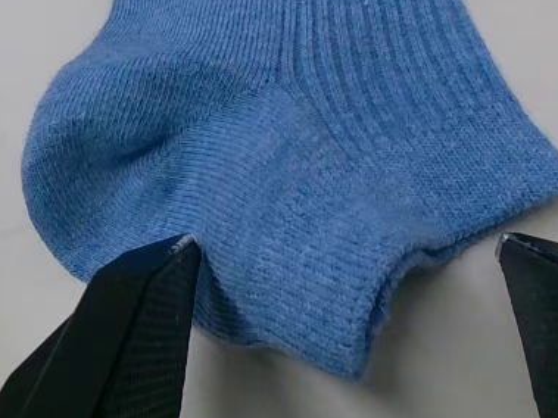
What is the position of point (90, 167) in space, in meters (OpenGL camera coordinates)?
(-0.036, 0.008, -0.113)

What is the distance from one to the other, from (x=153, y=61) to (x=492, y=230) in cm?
7.3

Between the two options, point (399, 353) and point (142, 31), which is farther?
point (142, 31)

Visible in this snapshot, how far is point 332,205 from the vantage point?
10.0 cm

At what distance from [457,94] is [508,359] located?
0.051 m

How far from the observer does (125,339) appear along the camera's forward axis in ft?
0.223

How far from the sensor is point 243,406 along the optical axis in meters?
0.099

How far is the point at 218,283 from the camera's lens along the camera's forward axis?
10.3 cm

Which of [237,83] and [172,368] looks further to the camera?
[237,83]

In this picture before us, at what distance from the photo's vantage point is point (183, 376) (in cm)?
9.6

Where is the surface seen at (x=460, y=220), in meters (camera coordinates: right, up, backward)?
(0.033, -0.002, -0.103)

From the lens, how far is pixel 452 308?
0.314 feet

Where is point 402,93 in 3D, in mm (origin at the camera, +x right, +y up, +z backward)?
(25, 23, -115)

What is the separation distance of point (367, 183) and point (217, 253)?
1.17 inches

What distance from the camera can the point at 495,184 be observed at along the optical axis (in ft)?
0.342

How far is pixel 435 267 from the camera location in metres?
0.100

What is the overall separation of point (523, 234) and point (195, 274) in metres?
0.058

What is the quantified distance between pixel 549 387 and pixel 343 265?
3.7 cm

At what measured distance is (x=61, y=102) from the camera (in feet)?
0.360

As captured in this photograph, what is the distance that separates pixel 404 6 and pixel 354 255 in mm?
58
